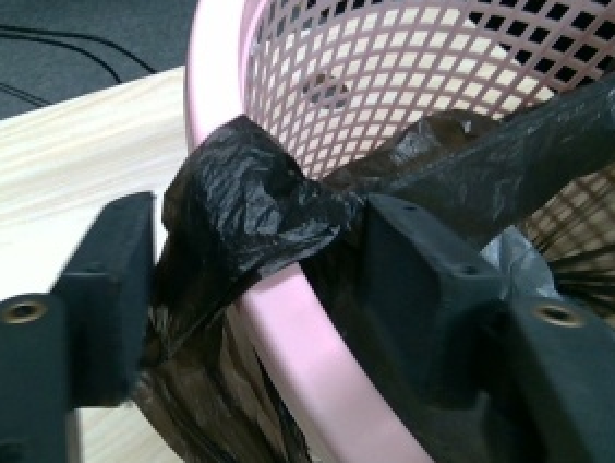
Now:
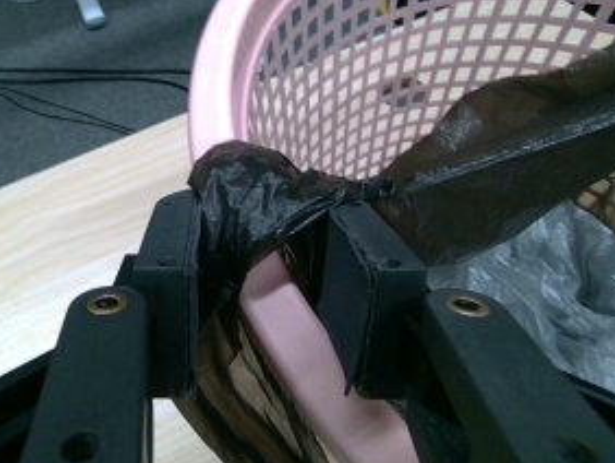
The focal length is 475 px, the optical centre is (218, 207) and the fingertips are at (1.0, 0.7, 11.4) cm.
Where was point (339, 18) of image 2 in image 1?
[318, 6]
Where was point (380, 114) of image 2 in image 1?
[308, 112]
